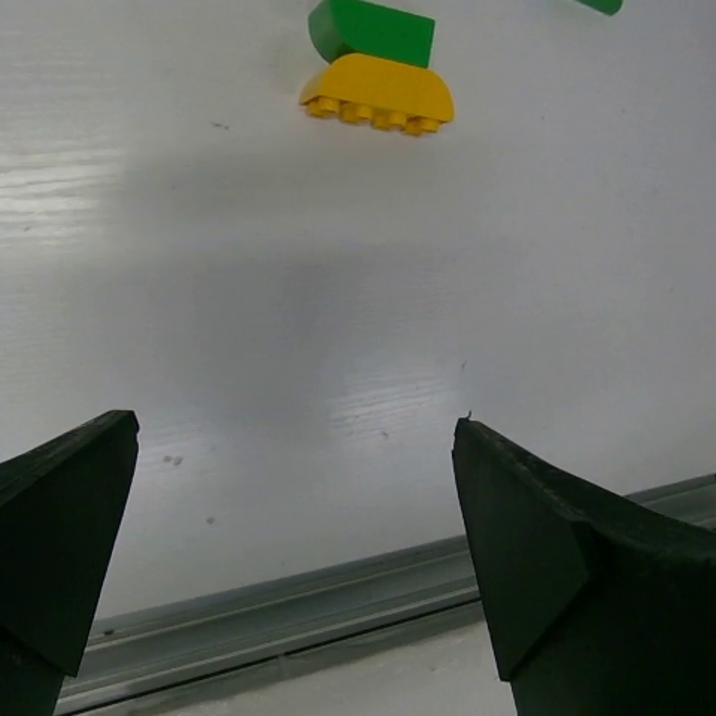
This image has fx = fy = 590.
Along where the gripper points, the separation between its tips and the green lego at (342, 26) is 0.171 m.
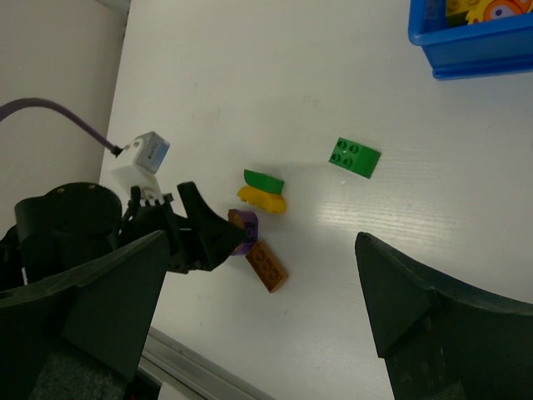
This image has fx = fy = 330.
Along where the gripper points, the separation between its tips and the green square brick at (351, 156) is 0.190 m.
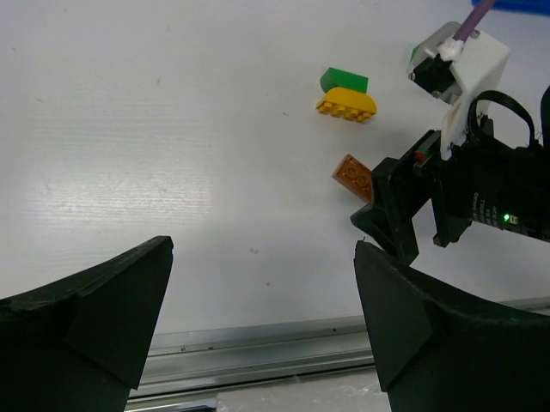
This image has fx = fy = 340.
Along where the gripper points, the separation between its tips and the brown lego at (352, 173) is 0.202 m.
